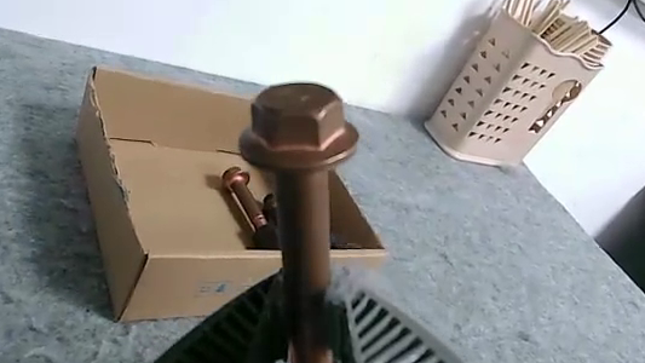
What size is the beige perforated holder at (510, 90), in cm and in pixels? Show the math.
Real span ≈ 15.3 cm
Opposite edges: (470, 160), (547, 44)
Apparent span = √((547 − 470)² + (160 − 44)²) = 139 px
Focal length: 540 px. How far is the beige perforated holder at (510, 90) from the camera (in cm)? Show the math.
Distance = focal length × real span ÷ apparent span = 540 × 15.3 ÷ 139 = 59.4 cm
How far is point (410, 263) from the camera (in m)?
0.446
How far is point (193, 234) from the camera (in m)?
0.342
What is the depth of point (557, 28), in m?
0.637
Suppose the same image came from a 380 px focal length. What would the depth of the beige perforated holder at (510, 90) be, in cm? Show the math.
Distance = focal length × real span ÷ apparent span = 380 × 15.3 ÷ 139 = 41.8 cm
